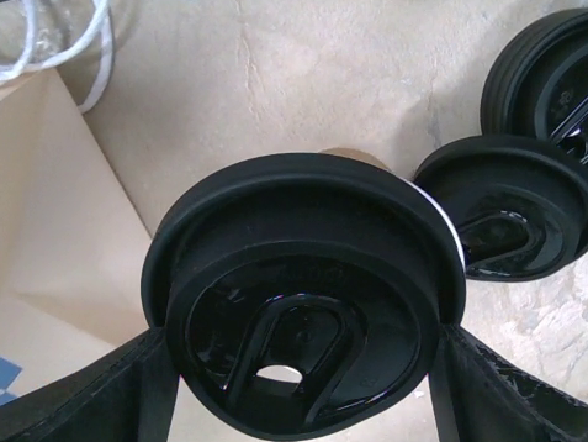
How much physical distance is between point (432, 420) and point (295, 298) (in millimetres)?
251

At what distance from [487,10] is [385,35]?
4.9cm

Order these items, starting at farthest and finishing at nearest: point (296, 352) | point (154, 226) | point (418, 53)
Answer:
point (154, 226), point (418, 53), point (296, 352)

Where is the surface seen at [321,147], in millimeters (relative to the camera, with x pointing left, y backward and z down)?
(-14, -273, -37)

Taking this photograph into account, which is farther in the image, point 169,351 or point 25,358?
point 25,358

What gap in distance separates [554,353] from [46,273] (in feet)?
0.932

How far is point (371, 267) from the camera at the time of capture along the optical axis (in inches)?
4.67

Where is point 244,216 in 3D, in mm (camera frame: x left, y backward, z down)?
(11, -123, -1)

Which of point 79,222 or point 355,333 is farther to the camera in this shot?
point 79,222

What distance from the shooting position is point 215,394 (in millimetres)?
144

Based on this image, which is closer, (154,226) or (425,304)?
(425,304)

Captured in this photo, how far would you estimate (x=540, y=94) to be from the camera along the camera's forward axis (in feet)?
0.711

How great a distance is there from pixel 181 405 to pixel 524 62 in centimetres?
27.5

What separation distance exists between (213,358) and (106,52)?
180 millimetres

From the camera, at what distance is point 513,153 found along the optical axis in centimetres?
21.4

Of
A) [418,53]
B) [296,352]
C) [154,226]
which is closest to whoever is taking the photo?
[296,352]

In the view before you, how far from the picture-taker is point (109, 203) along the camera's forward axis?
0.273 m

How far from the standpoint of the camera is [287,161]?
124mm

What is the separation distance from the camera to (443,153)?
0.765ft

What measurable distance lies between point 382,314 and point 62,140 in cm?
19.1

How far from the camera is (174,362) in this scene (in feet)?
0.454

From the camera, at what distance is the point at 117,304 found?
0.264 metres

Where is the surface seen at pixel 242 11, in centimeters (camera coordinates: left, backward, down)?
(2.3, -25.3, -9.7)
